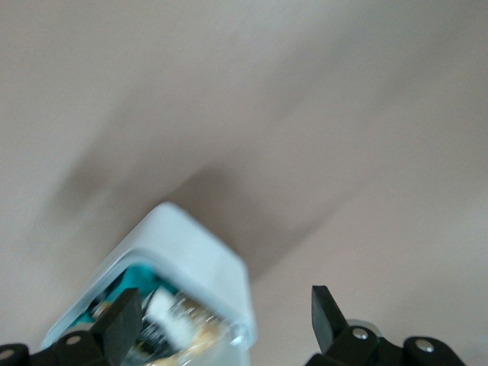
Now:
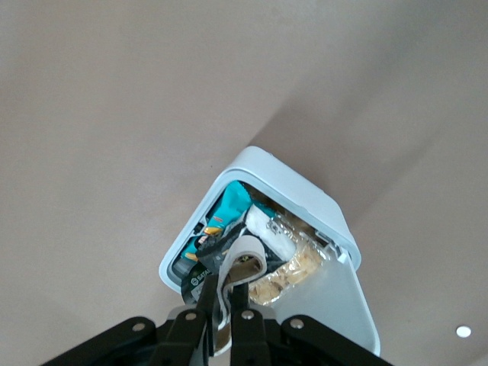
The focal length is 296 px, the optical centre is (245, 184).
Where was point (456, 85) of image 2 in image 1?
[353, 173]
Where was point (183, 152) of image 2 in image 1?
[89, 198]
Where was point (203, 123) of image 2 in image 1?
[115, 172]
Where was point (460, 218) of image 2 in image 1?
[345, 280]
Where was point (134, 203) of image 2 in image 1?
[23, 244]
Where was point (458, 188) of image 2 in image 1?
[347, 256]
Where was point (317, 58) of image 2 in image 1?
[239, 129]
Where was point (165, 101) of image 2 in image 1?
[72, 143]
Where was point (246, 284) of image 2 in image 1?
on the gripper
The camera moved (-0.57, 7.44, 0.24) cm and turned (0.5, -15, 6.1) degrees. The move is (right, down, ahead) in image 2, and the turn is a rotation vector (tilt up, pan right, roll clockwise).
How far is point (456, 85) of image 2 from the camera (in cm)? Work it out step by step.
Same point in image 1: (353, 173)
Lens distortion: small
Without the rotation = (353, 173) rotated by (-0.5, 15, -6.1) degrees = (450, 157)
Disparity in y = 157 − 85 = 72 px
Pixels from centre = 157 − 184 = -27 px
Depth = (focal length × move down − pixels from centre × move ahead) / disparity = (296 × 7.44 − (-27) × 0.24) / 72 = (2202.24 − (-6.48)) / 72 = 2208.72 / 72 = 30.7 cm
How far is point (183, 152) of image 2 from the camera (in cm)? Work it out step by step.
Same point in image 1: (89, 198)
Lens distortion: small
Without the rotation = (89, 198) rotated by (-0.5, 15, -6.1) degrees = (180, 210)
Disparity in y = 210 − 152 = 58 px
Pixels from centre = 210 − 184 = 26 px
Depth = (focal length × move down − pixels from centre × move ahead) / disparity = (296 × 7.44 − 26 × 0.24) / 58 = (2202.24 − 6.24) / 58 = 2196 / 58 = 37.9 cm
